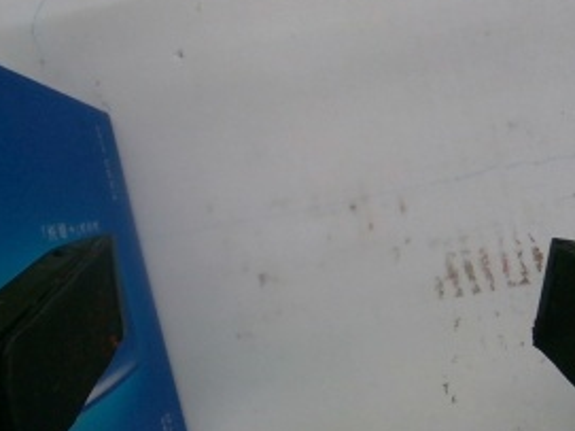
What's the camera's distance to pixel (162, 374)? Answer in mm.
About 296 mm.
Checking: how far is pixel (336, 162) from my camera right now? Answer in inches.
Roughly 11.9 in.
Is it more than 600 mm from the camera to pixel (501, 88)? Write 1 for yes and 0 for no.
0
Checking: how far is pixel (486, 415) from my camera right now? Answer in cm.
I'd say 31.0 cm.
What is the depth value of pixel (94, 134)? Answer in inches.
The depth is 10.8 in.
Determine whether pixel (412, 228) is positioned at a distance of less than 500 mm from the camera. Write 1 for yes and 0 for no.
1
